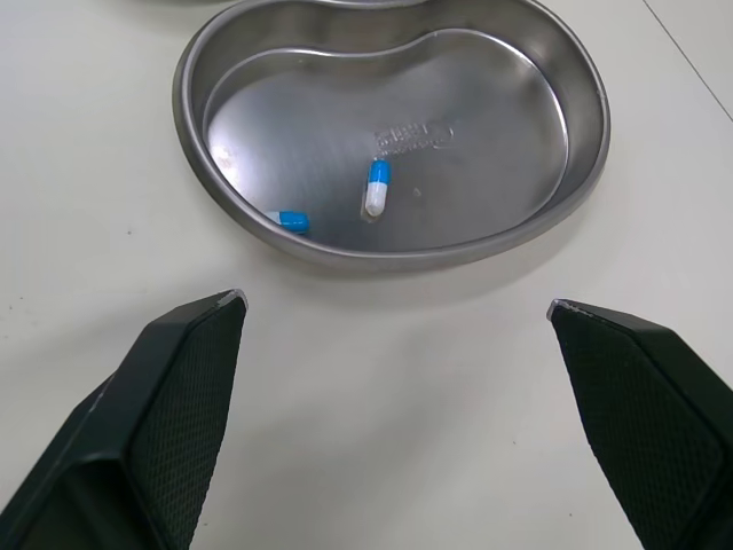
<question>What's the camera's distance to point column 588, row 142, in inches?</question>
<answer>Maybe 7.6 in.</answer>
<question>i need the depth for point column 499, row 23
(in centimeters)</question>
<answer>Point column 499, row 23 sits about 20.1 cm away.</answer>
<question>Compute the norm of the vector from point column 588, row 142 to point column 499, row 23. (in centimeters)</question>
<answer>approx 6.7 cm</answer>
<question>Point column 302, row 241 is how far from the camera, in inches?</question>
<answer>5.5 in, roughly.</answer>
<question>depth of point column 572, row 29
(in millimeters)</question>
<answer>That's 225 mm.</answer>
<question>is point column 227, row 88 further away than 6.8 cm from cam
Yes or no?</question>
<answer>yes</answer>
